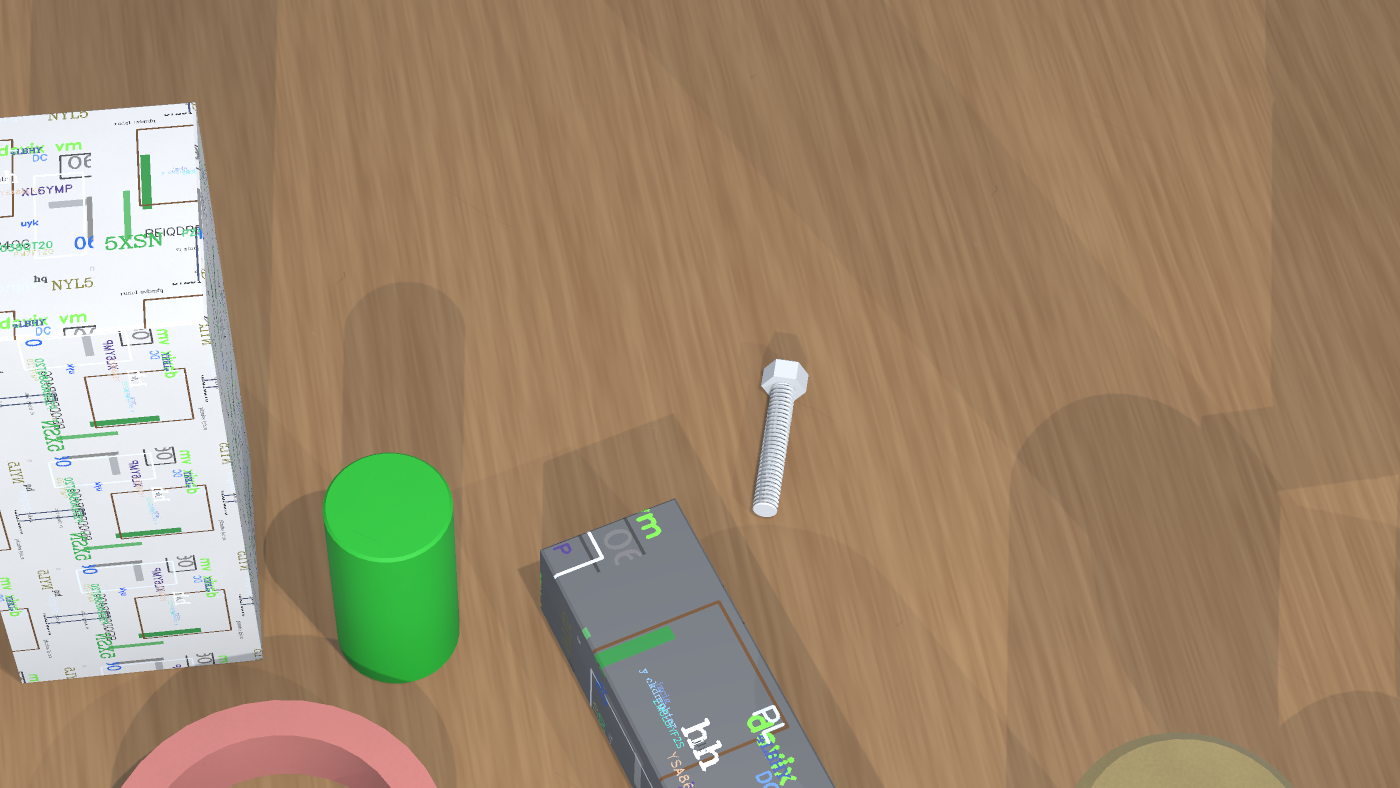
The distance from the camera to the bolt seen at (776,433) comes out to 0.954 m.
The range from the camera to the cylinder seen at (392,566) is 0.853 m.
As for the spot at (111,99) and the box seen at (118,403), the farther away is the spot at (111,99).
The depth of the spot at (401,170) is 1.020 m.
